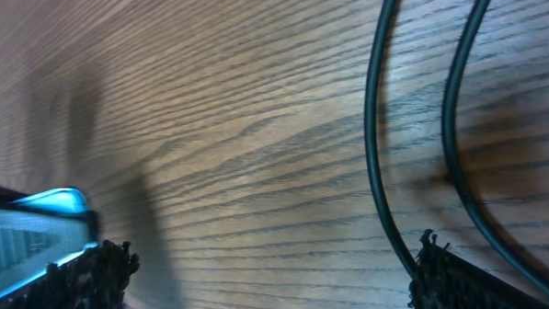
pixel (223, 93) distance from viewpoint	0.168 m.
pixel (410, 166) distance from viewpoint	0.126 m.
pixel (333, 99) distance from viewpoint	0.137 m.
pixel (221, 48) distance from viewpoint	0.164 m.
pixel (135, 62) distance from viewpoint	0.202 m.
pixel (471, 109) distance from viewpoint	0.111 m.
